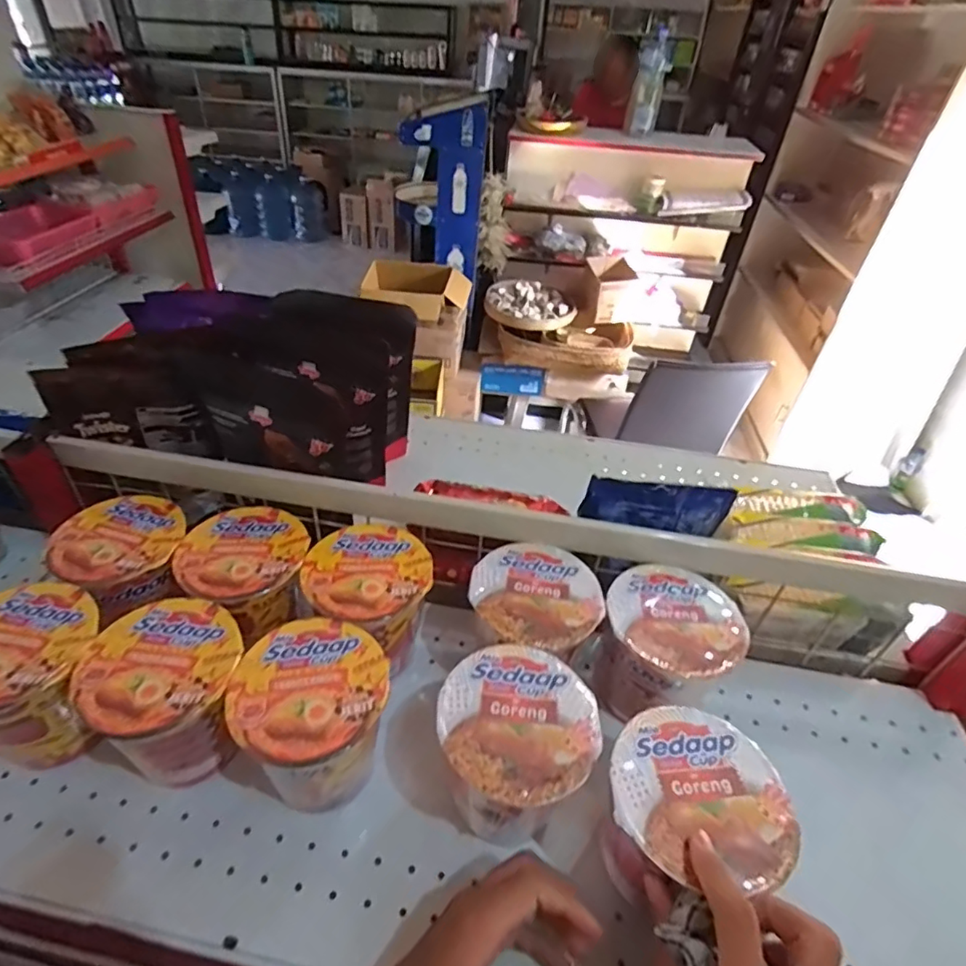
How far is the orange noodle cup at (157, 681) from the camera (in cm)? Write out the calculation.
Endpoints: (172, 597), (172, 787)
Actual size ~ 14.5 cm
Size in pixels = 787 - 597 = 190 px
Focal length ~ 560 px
Depth = focal length * actual size / size in pixels = 560 * 14.5 / 190 = 42.7 cm
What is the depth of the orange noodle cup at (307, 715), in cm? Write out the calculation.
Endpoints: (307, 618), (307, 811)
Actual size ~ 14.6 cm
Size in pixels = 811 - 618 = 193 px
Depth = focal length * actual size / size in pixels = 560 * 14.6 / 193 = 42.4 cm
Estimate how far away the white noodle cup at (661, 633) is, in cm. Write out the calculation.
Endpoints: (601, 642), (750, 642)
Actual size ~ 12.9 cm
Size in pixels = 750 - 601 = 149 px
Depth = focal length * actual size / size in pixels = 560 * 12.9 / 149 = 48.5 cm
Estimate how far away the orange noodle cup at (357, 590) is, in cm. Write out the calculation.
Endpoints: (303, 561), (416, 634)
Actual size ~ 12.2 cm
Size in pixels = sqrt((416 - 303)**2 + (634 - 561)**2) = 135 px
Depth = focal length * actual size / size in pixels = 560 * 12.2 / 135 = 50.6 cm
